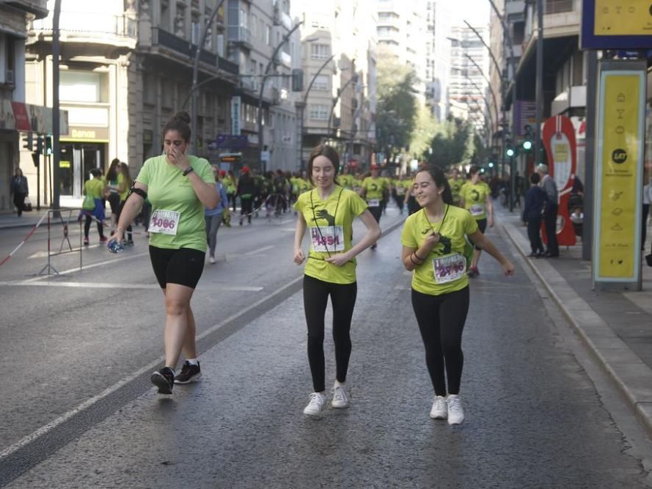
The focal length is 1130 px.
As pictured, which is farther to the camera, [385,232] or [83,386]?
[385,232]

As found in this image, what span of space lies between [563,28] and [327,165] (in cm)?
3603

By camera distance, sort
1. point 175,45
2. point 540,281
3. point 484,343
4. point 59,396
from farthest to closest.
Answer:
1. point 175,45
2. point 540,281
3. point 484,343
4. point 59,396

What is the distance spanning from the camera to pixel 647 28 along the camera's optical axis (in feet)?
43.2

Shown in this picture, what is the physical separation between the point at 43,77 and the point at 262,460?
43711 mm

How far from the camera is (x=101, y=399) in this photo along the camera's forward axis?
23.4ft

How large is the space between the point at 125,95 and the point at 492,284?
113ft

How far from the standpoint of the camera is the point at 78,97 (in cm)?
4761

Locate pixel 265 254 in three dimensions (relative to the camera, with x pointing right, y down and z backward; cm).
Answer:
(-110, 19, -2062)

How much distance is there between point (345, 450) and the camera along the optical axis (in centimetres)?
593

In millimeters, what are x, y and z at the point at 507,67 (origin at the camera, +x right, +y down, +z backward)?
(12408, -12157, -77124)

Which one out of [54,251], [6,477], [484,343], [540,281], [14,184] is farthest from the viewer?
[14,184]

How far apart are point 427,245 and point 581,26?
7.70m

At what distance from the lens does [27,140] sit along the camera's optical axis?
37.7 meters

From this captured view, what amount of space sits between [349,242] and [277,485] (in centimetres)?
209

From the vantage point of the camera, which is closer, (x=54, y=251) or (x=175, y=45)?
(x=54, y=251)

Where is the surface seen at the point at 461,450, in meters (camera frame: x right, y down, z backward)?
(0.72, 1.10, -5.98)

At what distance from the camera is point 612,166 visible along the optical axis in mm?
13971

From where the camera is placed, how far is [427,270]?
21.9ft

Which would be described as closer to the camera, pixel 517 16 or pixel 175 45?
pixel 175 45

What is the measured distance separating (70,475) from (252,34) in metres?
70.1

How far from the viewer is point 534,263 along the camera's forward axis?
18924 millimetres

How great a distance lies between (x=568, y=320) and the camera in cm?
1168
